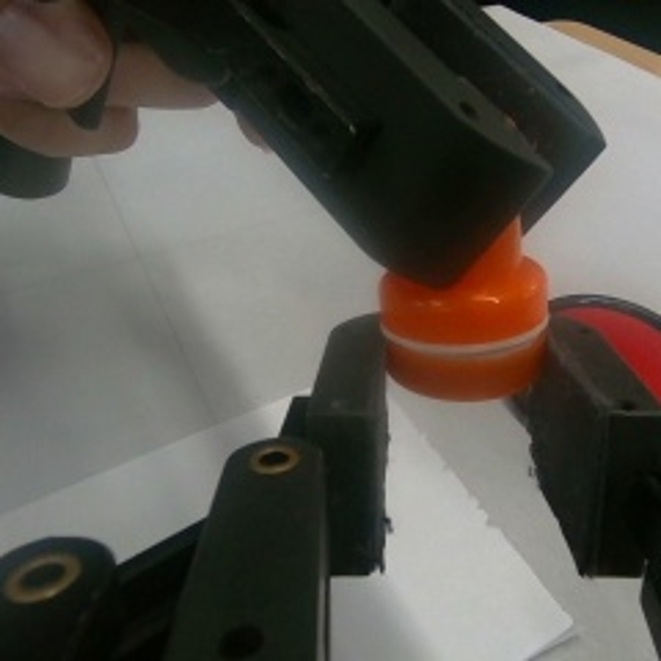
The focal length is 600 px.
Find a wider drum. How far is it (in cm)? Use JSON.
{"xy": [464, 337], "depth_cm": 8.1}
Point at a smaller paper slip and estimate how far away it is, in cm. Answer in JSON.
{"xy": [150, 497], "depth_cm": 17.4}
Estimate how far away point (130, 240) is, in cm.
26.5
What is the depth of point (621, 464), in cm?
7.2
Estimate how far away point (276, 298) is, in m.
0.241
